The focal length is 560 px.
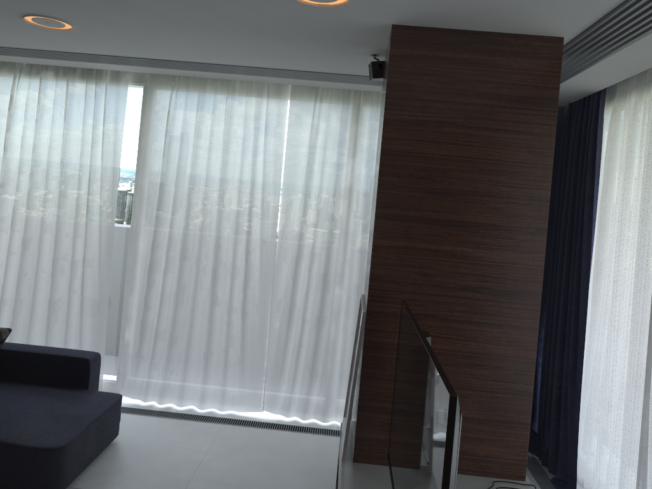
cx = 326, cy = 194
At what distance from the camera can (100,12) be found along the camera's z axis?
9.37 ft

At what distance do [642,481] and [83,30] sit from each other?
12.7 ft

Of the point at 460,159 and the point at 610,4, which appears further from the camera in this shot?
the point at 460,159

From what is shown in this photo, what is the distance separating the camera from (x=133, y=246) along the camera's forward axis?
14.8ft

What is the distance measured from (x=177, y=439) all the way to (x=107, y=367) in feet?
3.59

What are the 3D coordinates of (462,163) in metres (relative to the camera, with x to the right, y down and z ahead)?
(0.63, -0.14, 2.61)

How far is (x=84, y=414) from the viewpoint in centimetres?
334

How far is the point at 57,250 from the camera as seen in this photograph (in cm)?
442

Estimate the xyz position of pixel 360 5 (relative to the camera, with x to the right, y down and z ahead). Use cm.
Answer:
(15, -81, 242)

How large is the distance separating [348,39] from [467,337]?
1603 millimetres

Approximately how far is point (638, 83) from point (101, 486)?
3823 mm

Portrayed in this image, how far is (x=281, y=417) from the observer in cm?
434

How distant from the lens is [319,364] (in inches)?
170

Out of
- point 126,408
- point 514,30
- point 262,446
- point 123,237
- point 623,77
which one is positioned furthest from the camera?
point 123,237

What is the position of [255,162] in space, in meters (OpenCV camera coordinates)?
(-0.54, -0.24, 4.30)

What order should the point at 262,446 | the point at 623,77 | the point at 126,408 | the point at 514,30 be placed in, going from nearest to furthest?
the point at 514,30, the point at 623,77, the point at 262,446, the point at 126,408

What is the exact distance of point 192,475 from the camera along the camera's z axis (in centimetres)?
335

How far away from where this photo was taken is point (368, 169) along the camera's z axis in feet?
14.0

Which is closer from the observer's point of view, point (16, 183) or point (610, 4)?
point (610, 4)

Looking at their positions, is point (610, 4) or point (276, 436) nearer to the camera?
point (610, 4)

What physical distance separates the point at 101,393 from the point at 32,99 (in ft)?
7.81

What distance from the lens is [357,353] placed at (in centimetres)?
261

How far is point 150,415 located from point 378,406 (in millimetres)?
2286
